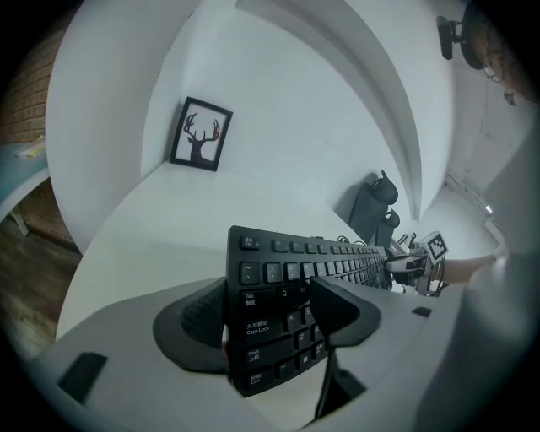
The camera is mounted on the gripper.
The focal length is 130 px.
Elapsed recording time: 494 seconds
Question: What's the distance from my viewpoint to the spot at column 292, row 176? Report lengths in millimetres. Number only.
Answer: 560

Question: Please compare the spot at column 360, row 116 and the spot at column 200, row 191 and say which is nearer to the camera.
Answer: spot at column 200, row 191

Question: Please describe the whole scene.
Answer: A gripper with two dark fingers is holding a black keyboard above a white surface. Behind it, a framed picture of a deer with antlers leans against a white wall. On the right, a person's arm reaches toward another device with a black and white square marker on it.

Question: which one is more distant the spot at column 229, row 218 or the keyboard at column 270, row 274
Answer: spot at column 229, row 218

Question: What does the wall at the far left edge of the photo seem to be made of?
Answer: It seems to be made of brown brick, or a covering made to look like brick.

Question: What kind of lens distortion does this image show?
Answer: Strong fisheye distortion with dark corners

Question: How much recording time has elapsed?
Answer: 494 seconds

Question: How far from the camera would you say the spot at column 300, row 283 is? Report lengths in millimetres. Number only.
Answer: 105

